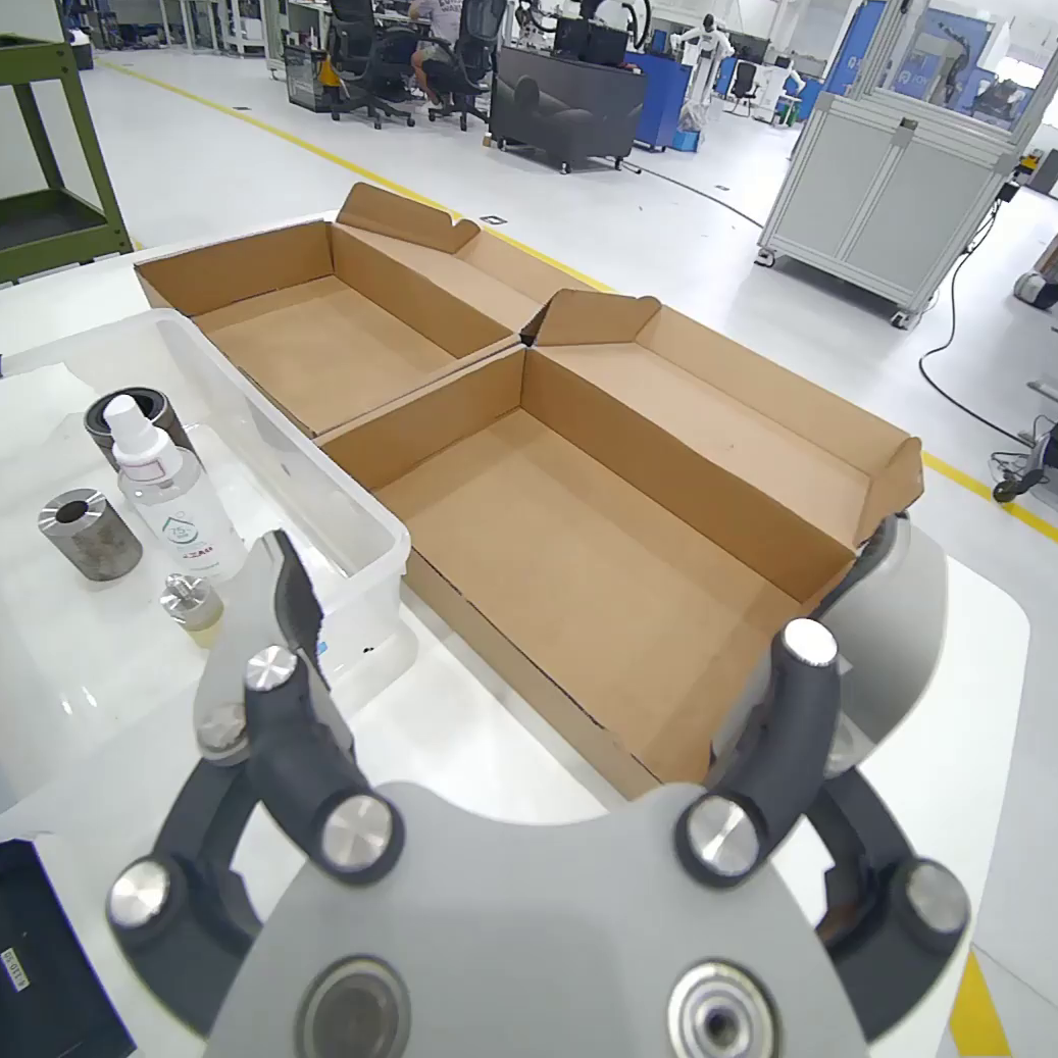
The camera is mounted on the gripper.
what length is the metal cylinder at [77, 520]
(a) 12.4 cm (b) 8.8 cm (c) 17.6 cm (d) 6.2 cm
(d)
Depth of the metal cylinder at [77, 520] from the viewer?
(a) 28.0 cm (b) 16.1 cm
(a)
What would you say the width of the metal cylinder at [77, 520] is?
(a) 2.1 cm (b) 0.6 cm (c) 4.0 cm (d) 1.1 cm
(c)
